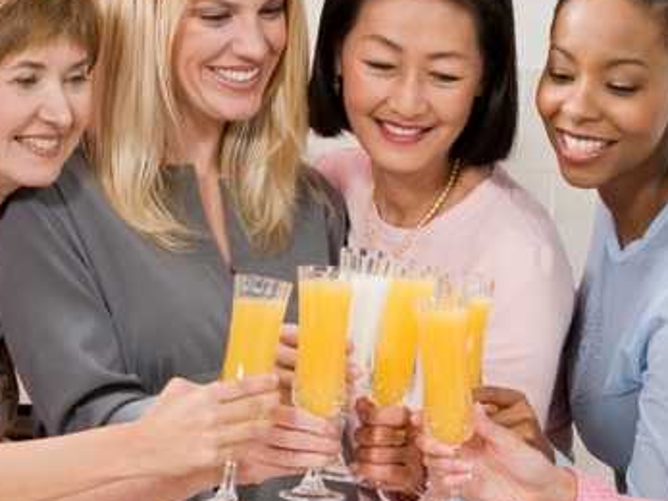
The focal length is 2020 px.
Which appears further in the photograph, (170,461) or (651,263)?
(651,263)

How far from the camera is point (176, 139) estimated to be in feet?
8.16

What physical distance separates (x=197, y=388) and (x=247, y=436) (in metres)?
0.07

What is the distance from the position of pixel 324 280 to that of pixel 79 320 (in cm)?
36

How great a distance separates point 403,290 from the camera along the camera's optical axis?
213cm

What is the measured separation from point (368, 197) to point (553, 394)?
1.21ft

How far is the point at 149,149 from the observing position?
2437mm

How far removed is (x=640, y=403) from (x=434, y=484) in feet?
1.23

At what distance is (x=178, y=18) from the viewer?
2433 millimetres

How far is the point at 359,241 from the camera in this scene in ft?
8.56

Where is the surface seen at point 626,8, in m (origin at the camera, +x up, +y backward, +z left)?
(0.31, -2.55, -0.37)

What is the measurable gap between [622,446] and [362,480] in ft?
1.52

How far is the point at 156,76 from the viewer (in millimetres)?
2439

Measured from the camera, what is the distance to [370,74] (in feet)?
8.33

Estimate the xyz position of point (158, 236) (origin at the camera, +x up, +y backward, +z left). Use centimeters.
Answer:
(2, -240, 21)

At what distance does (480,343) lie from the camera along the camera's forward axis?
2149 mm

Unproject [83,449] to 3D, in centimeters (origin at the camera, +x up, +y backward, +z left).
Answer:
(-20, -207, 25)

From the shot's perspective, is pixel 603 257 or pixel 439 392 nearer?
pixel 439 392

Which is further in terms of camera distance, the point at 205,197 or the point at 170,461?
the point at 205,197

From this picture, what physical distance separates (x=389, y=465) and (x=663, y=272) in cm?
48

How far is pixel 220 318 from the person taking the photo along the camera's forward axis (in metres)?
2.41
